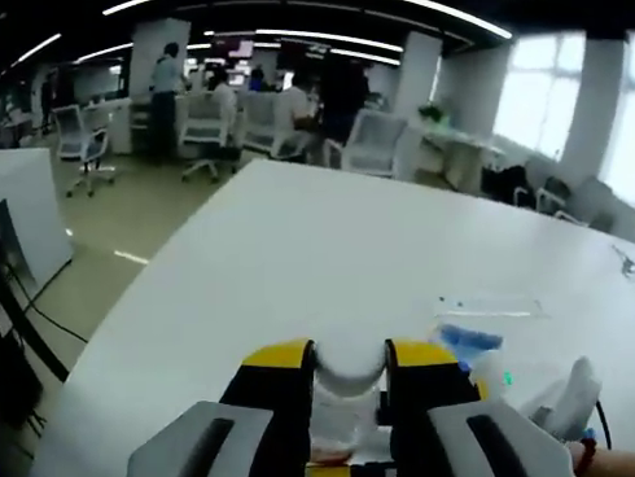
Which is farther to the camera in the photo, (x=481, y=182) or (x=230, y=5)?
(x=230, y=5)

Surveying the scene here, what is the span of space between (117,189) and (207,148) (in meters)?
1.14

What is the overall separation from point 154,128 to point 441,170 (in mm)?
4059

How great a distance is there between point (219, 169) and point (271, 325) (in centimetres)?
275.7

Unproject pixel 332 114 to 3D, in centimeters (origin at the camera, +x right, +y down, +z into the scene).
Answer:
(12.1, -110.0, 228.4)

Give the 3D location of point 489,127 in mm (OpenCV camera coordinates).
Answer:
(2810, -1813, 3636)

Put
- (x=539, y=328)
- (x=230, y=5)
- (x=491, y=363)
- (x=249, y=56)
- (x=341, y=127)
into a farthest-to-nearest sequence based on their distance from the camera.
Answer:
1. (x=230, y=5)
2. (x=249, y=56)
3. (x=341, y=127)
4. (x=539, y=328)
5. (x=491, y=363)

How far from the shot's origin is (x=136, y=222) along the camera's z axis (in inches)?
76.29

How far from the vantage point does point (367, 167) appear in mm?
2077

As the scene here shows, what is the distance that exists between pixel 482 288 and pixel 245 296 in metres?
0.41

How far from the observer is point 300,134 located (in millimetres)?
2400

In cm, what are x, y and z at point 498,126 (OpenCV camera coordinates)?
(281.9, -174.6, 338.8)

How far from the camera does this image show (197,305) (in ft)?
1.11

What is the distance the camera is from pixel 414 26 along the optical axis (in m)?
4.06

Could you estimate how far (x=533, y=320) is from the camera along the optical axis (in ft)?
1.19

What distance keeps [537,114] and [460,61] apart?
2951 mm

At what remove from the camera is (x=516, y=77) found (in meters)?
2.82

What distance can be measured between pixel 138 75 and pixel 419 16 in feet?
17.01

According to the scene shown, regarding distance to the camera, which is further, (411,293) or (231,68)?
(231,68)

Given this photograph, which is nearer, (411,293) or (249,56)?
(411,293)

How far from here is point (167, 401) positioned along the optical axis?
0.710ft

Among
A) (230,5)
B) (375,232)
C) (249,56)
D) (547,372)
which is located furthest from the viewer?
(230,5)

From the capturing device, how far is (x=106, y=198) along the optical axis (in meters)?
2.18
